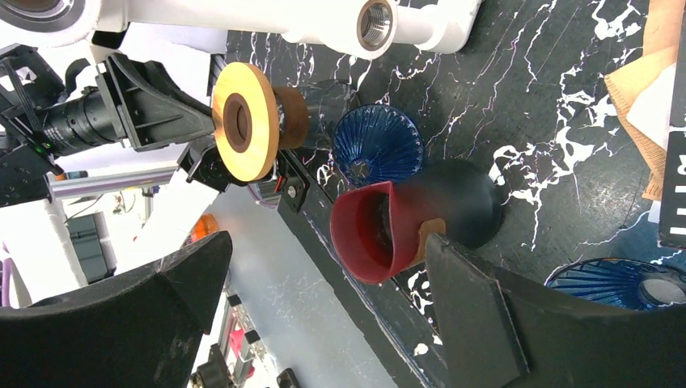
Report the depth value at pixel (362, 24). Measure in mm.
194 mm
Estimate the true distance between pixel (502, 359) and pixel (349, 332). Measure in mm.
483 mm
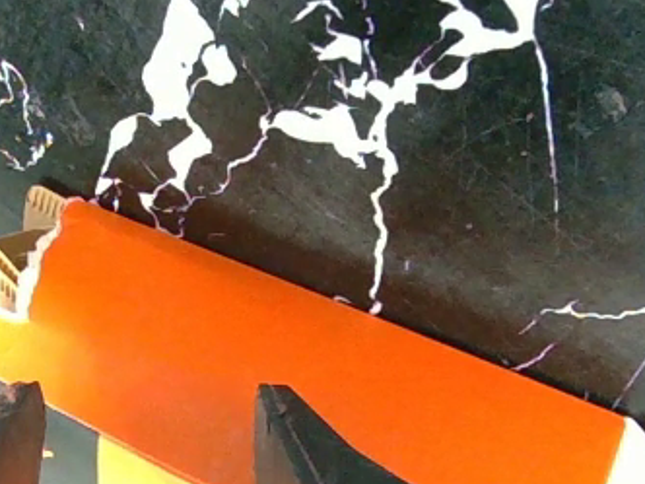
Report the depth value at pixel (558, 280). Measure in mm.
162 mm
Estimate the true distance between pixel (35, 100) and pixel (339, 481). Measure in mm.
126 mm
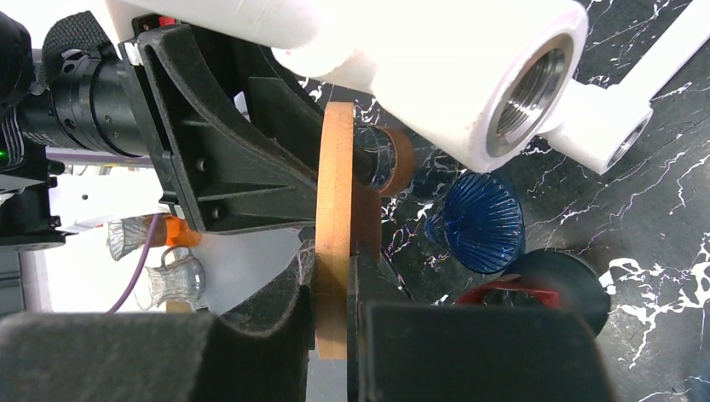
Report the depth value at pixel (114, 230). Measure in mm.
757 mm
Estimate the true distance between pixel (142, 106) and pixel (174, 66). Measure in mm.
33 mm
